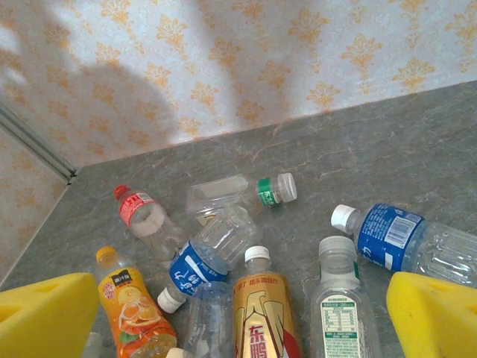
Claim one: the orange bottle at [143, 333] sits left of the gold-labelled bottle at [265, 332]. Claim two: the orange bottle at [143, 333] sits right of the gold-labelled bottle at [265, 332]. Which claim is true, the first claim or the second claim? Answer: The first claim.
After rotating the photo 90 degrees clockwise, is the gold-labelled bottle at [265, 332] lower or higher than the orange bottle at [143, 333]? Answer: Lower.
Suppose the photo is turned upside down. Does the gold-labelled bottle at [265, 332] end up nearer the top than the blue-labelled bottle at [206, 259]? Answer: Yes.
